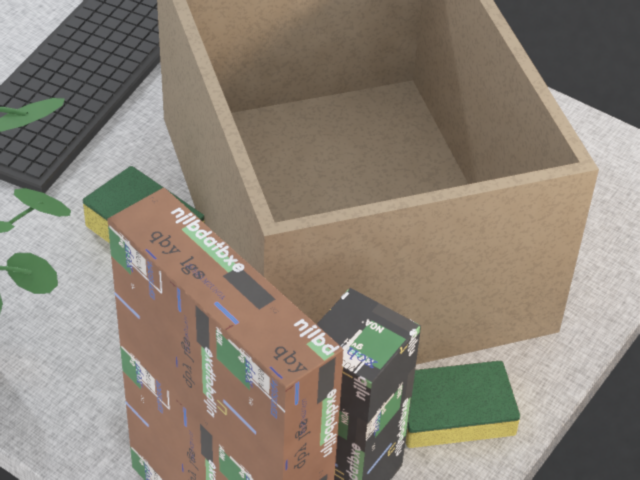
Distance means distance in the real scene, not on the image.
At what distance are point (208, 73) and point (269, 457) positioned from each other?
42.5cm

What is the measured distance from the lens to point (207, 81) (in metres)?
1.321

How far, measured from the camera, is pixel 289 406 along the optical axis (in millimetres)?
983

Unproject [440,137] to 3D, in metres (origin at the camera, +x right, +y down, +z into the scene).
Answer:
(0.132, -0.112, 1.602)

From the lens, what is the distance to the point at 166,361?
110.8cm

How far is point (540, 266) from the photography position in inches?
52.53

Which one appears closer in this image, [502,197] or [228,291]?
[228,291]

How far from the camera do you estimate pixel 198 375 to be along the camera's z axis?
1.071m

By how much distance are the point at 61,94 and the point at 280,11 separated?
10.46 inches

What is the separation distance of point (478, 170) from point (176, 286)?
22.34 inches

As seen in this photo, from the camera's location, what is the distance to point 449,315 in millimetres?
1346

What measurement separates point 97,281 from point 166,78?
0.776 ft

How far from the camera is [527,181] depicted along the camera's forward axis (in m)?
1.246

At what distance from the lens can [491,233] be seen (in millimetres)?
1278

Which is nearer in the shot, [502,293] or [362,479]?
[362,479]

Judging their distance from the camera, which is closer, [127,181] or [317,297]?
[317,297]

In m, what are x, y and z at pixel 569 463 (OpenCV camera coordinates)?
(0.414, 0.371, 2.422)

